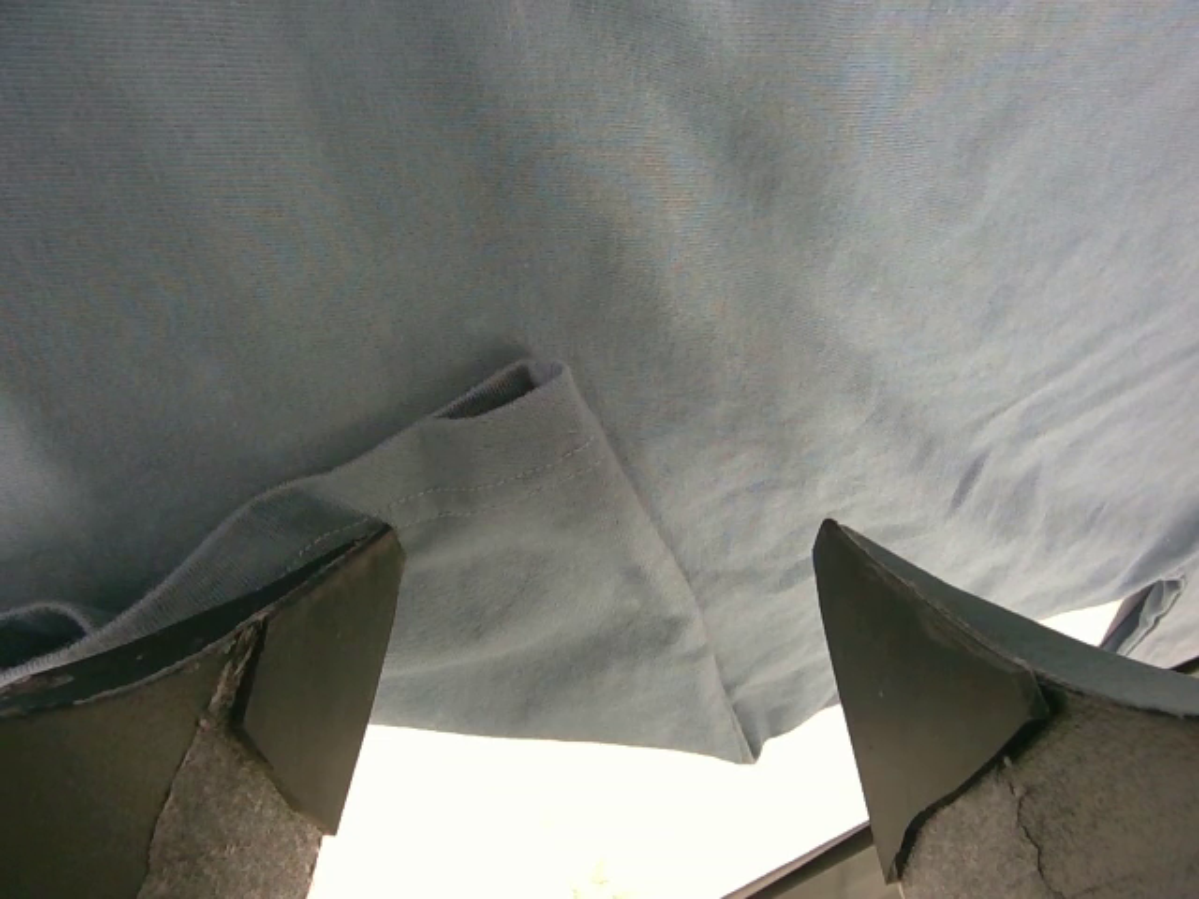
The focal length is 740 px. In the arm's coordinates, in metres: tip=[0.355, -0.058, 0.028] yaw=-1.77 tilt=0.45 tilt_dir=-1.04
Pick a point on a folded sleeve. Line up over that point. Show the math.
Folded sleeve: at (544, 544)
Spot straight below the gripper: (577, 498)
Offset right in the picture ≈ -0.009 m
Offset up in the picture ≈ -0.011 m
Picture right, in the arm's axes = (cos(yaw), sin(yaw)) = (cos(-1.77), sin(-1.77)) = (-0.198, -0.980)
Picture up, in the arm's axes = (-sin(yaw), cos(yaw)) = (0.980, -0.198)
Move = offset right · picture right + offset up · picture up = -0.009 · (-0.198, -0.980) + (-0.011) · (0.980, -0.198) = (-0.009, 0.011) m
Goal = tip + move = (0.355, -0.058) + (-0.009, 0.011) = (0.346, -0.047) m
Length of the move = √((-0.009)² + 0.011²) = 0.014 m
Already lined up (within 0.02 m)? 0.014 < 0.02, so yes
